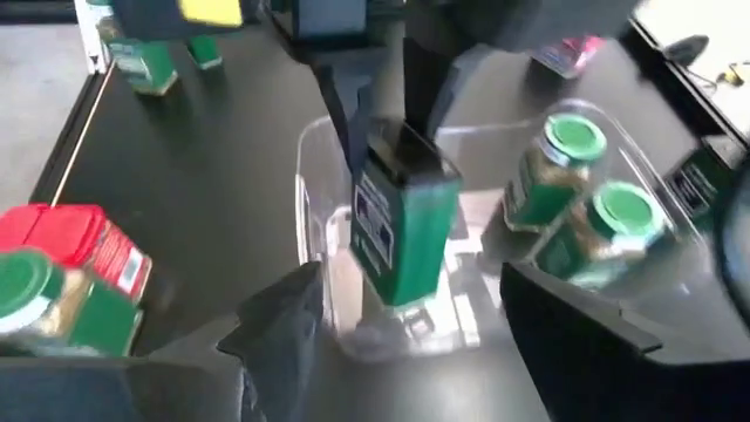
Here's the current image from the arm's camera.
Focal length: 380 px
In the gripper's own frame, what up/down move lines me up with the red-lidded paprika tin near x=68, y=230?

down: 0.048 metres

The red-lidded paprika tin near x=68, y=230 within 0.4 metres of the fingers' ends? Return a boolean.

true

